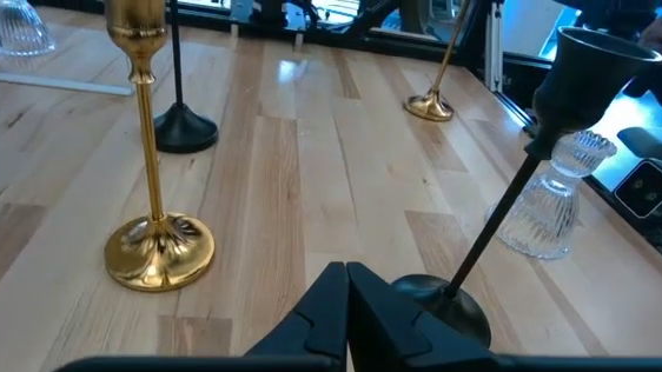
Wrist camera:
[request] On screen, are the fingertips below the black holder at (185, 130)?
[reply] Yes.
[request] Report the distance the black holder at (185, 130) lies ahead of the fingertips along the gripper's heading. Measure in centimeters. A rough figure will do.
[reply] 26 centimeters or so.
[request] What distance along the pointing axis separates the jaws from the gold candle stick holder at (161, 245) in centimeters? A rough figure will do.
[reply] Around 12 centimeters forward.
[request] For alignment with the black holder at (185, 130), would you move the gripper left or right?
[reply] Left.
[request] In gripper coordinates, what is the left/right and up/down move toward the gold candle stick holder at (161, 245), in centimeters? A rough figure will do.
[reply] Go 10 centimeters to the left and 4 centimeters down.
